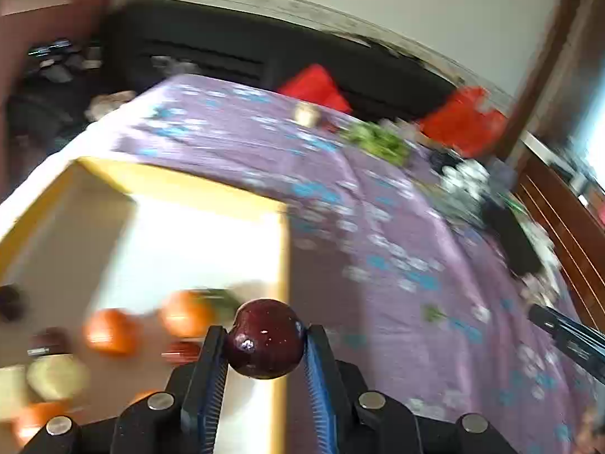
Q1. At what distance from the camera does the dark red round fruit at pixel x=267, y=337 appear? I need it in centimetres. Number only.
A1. 11

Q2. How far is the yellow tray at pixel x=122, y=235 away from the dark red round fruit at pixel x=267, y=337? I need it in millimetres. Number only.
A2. 243

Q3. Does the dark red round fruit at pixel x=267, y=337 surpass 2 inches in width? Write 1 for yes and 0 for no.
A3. 0

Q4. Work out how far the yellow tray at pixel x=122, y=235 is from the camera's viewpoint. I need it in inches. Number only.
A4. 12

